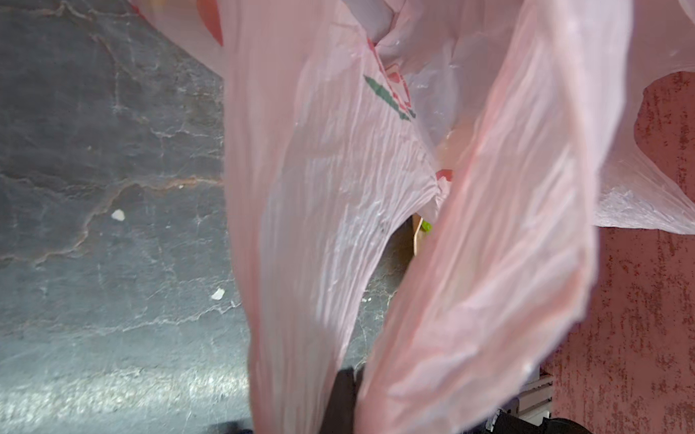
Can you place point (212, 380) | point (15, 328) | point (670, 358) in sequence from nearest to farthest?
point (15, 328) → point (212, 380) → point (670, 358)

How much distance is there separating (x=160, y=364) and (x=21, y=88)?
164mm

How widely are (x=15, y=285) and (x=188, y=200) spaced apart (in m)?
0.091

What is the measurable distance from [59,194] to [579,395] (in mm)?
905

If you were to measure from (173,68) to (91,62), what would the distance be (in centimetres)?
4.4

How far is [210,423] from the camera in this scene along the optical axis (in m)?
0.247

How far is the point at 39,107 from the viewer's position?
7.05 inches

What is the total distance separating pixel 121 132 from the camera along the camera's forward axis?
0.204 meters

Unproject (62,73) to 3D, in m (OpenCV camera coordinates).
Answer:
(-0.155, -0.074, 0.184)

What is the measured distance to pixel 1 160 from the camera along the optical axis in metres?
0.171

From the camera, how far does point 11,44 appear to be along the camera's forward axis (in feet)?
0.559

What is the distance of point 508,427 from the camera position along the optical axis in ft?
1.641

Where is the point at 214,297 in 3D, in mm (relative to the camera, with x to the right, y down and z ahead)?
(-93, 52, 246)

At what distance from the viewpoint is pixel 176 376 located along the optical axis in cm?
23.1

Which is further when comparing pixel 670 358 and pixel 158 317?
pixel 670 358

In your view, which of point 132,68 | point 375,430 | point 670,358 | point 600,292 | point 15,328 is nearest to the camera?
point 375,430

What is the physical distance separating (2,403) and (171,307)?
0.266 feet

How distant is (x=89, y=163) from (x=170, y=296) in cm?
8.8

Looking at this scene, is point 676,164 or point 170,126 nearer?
point 170,126

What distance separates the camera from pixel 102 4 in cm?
19.4

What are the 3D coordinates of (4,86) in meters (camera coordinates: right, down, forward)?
(-0.171, -0.061, 0.170)

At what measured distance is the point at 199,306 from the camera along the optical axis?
0.239 metres

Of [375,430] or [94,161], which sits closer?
[375,430]
